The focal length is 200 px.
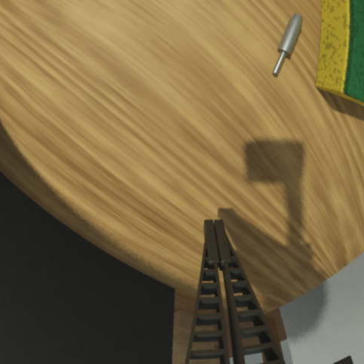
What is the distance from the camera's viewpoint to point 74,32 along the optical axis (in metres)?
0.102

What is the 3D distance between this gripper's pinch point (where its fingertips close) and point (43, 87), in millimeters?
166

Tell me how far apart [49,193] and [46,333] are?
30.6 cm

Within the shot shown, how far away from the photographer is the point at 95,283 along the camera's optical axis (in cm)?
40.3

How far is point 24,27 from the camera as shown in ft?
0.302

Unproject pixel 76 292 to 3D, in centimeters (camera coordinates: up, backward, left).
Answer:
(-24.1, -35.3, 23.0)

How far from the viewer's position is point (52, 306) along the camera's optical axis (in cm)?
29.1

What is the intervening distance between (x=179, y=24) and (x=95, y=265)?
503mm

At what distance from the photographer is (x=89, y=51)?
110mm

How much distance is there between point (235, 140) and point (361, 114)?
0.128 meters

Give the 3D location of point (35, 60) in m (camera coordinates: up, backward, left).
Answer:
(0.096, -0.109, 0.115)

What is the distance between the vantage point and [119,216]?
18.1 cm

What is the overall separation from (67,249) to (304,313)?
0.605m

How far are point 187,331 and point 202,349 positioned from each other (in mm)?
279

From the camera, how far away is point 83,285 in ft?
1.243

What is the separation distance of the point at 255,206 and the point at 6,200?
513 mm

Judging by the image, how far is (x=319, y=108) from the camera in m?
0.127

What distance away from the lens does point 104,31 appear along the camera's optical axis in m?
0.104

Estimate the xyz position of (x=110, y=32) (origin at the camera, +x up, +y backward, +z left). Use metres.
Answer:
(0.101, -0.105, 0.048)
